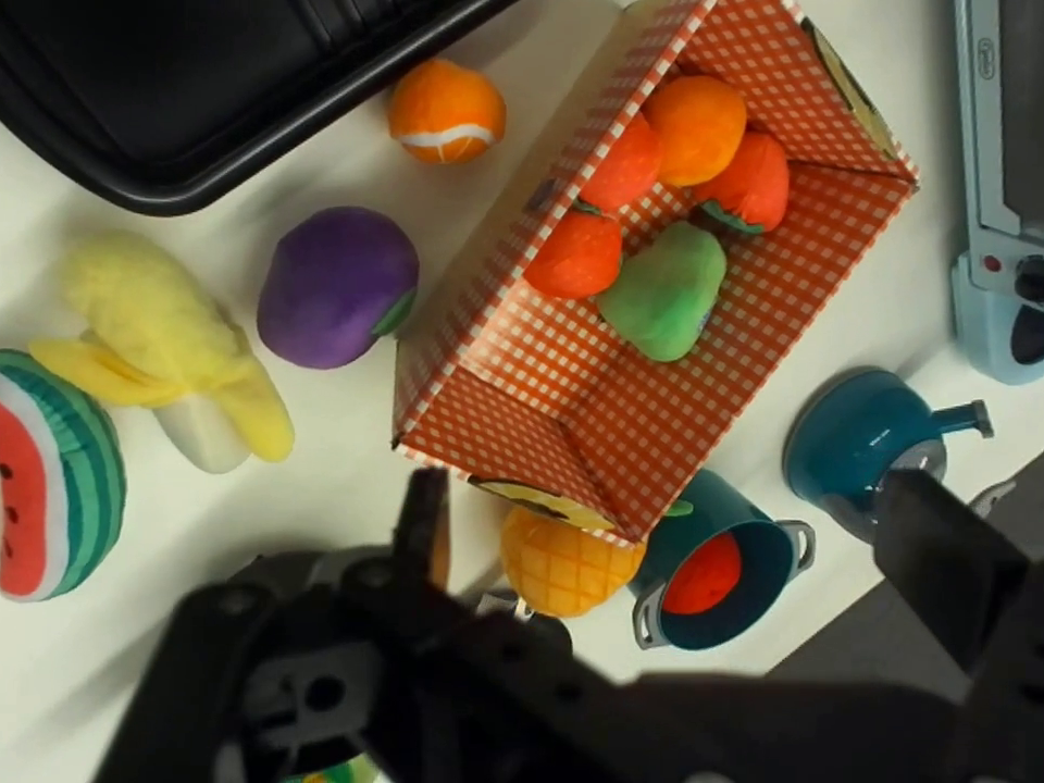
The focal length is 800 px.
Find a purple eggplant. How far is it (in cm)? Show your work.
Pixel: (339, 285)
Edge pixels: (312, 368), (367, 208)
Size in the image = sqrt((367 - 312)^2 + (368 - 208)^2) = 169 px
Physical size ≈ 8.1 cm
Distance from the camera = focal length * physical size / size in the image = 800 * 8.1 / 169 = 38.3 cm
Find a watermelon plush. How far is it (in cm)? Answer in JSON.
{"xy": [52, 480], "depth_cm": 36.7}
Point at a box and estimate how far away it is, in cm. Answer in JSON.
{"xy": [770, 294], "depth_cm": 46.6}
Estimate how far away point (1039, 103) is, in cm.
48.2
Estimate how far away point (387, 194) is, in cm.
41.9
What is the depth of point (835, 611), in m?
0.814
